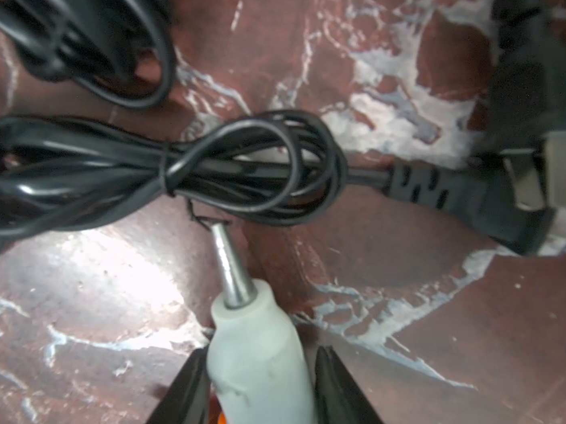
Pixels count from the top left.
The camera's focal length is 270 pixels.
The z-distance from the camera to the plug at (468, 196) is 8.6 cm.
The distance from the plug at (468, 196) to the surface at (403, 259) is 2.8 cm.
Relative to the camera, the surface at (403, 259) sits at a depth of 10.0 cm.
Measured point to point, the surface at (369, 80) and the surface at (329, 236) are 4.7 cm apart.
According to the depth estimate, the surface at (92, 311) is 9.1 cm from the camera.
